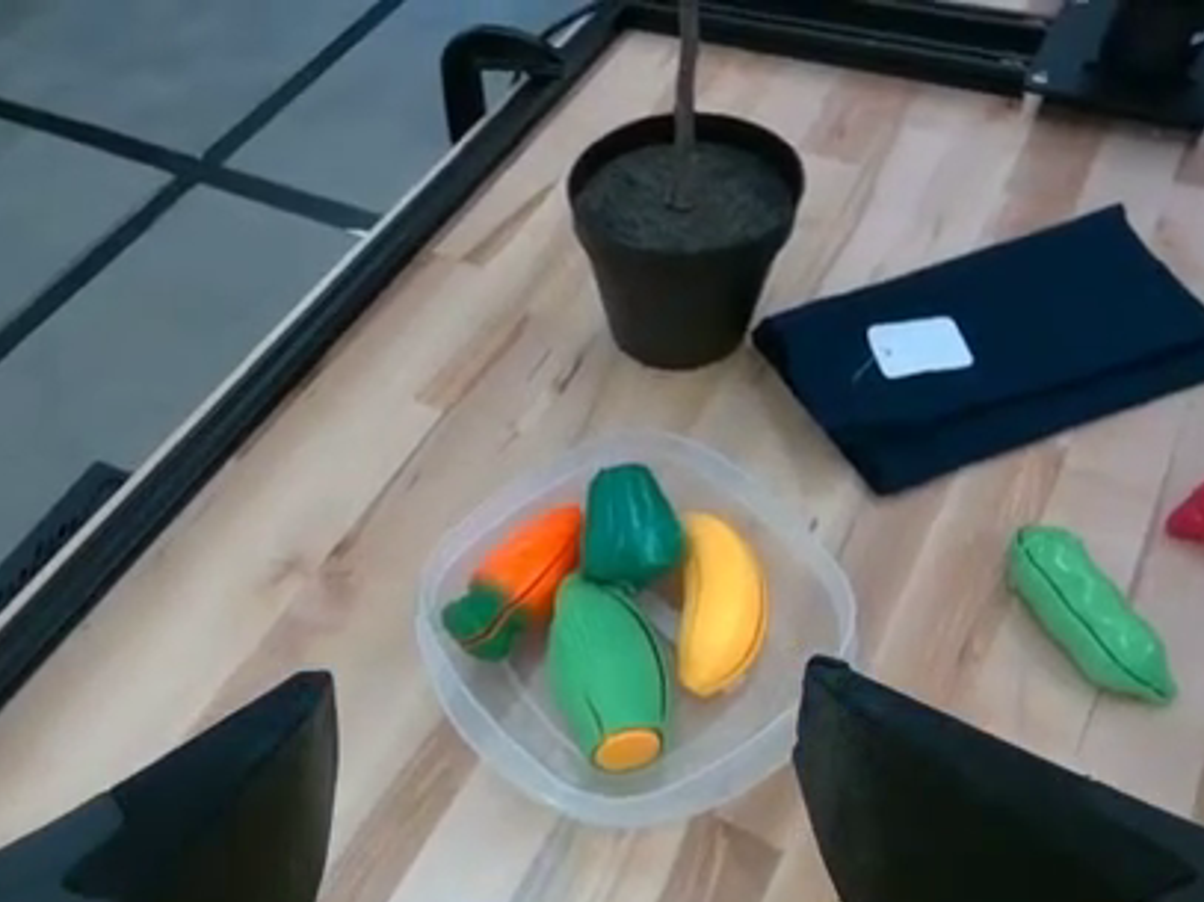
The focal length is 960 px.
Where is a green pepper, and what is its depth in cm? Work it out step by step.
Pixel: (1069, 592)
Opposite edges: (1059, 644), (1121, 593)
Apparent size = √((1121 − 1059)² + (644 − 593)²) = 80 px
Actual size ≈ 3.3 cm
Depth = focal length × actual size ÷ apparent size = 960 × 3.3 ÷ 80 = 39.6 cm
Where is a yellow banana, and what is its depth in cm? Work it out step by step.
Pixel: (729, 610)
Opposite edges: (683, 603), (763, 607)
Apparent size = √((763 − 683)² + (607 − 603)²) = 80 px
Actual size ≈ 3.5 cm
Depth = focal length × actual size ÷ apparent size = 960 × 3.5 ÷ 80 = 42.0 cm
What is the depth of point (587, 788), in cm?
40.6
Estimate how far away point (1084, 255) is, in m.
0.55
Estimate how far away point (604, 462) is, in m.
0.50
